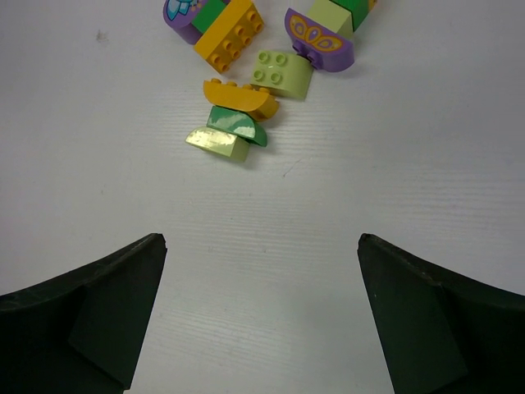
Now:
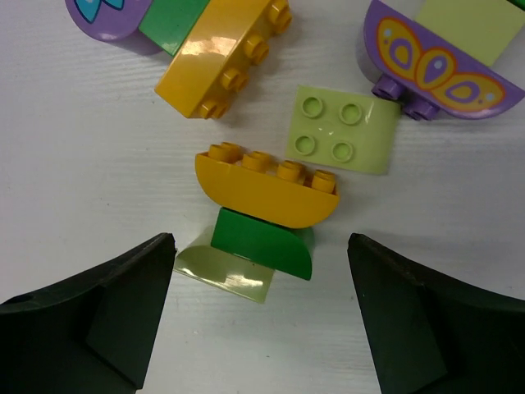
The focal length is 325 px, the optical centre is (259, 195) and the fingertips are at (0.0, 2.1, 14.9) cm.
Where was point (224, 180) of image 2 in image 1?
[216, 91]
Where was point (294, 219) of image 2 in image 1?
[247, 107]
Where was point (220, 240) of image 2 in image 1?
[211, 122]
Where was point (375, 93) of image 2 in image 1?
[293, 51]
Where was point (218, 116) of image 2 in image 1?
[222, 69]
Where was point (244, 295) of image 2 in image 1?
[221, 152]
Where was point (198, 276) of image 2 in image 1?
[197, 143]
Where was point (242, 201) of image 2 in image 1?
[223, 100]
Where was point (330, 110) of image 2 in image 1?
[271, 57]
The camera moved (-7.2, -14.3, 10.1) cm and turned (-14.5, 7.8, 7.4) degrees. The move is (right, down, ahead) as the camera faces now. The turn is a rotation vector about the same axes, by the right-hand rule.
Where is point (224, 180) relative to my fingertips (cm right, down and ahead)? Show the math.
In image 1: (216, 91)
Lens distortion: small
With the camera's turn undone = (216, 91) rotated by (14.5, -7.8, -7.4) degrees = (140, -4)
Shift in y = -4 − 180 = -184 px
Pixels from centre = -4 − 195 = -199 px
Depth = (focal length × move down − pixels from centre × move ahead) ÷ shift = (325 × (-14.3) − (-199) × 10.1) ÷ (-184) = (-4647.5 − (-2009.9)) ÷ (-184) = -2637.6 ÷ (-184) = 14.3 cm
Right of the camera = (x − centre x) × depth ÷ focal length = (224 − 259) × 14.3 ÷ 325 = -1.5 cm
Down from the camera = (y − centre y) × depth ÷ focal length = (180 − 195) × 14.3 ÷ 325 = -0.7 cm
Offset = (right, down, depth) − fingertips = (-1.5, -0.7, 14.3) − (0.0, 2.1, 14.9) = (-1.5, -2.8, -0.6) cm
Between the fingers? no
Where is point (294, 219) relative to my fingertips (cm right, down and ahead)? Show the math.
In image 1: (247, 107)
Lens distortion: small
With the camera's turn undone = (247, 107) rotated by (14.5, -7.8, -7.4) degrees = (180, 13)
Shift in y = 13 − 219 = -206 px
Pixels from centre = 13 − 195 = -182 px
Depth = (focal length × move down − pixels from centre × move ahead) ÷ shift = (325 × (-14.3) − (-182) × 10.1) ÷ (-206) = (-4647.5 − (-1838.2)) ÷ (-206) = -2809.3 ÷ (-206) = 13.6 cm
Right of the camera = (x − centre x) × depth ÷ focal length = (294 − 259) × 13.6 ÷ 325 = 1.5 cm
Down from the camera = (y − centre y) × depth ÷ focal length = (219 − 195) × 13.6 ÷ 325 = 1.0 cm
Offset = (right, down, depth) − fingertips = (1.5, 1.0, 13.6) − (0.0, 2.1, 14.9) = (1.5, -1.1, -1.3) cm
Between the fingers? maybe
